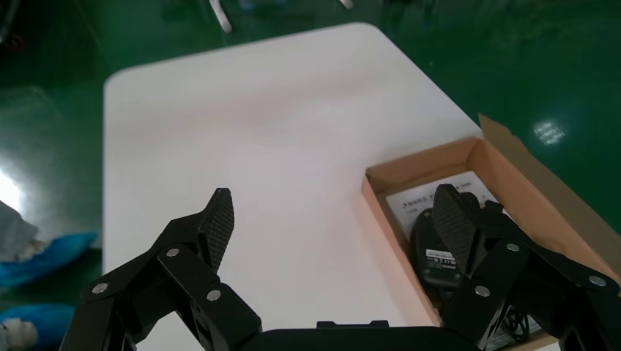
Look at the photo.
From where the picture was taken, pixel (529, 76) is about 1.90 meters away.
Out of pixel (186, 238) and pixel (85, 76), closest to the camera is pixel (186, 238).
Pixel (447, 19) appears at a camera distance of 2.33 meters.
Looking through the camera, pixel (512, 262) is about 0.09 meters away.
The photo places pixel (177, 261) at a depth of 0.10 meters.
